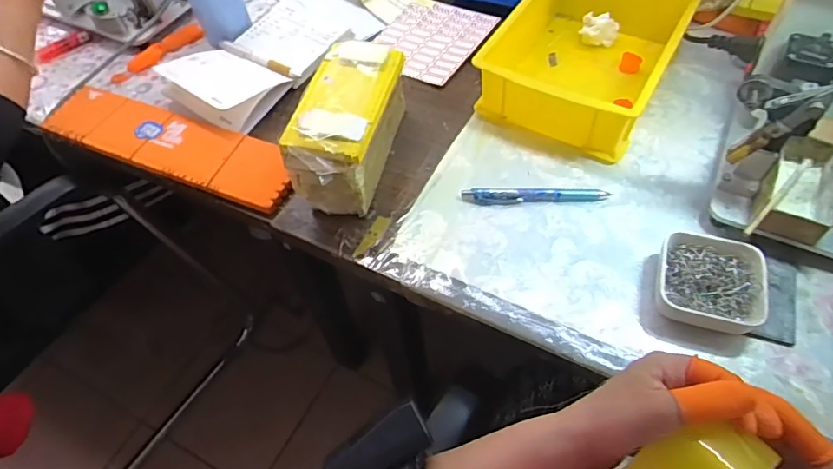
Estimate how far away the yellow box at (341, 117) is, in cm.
53.7
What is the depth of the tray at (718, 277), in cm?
44.4
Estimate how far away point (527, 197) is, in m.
0.519
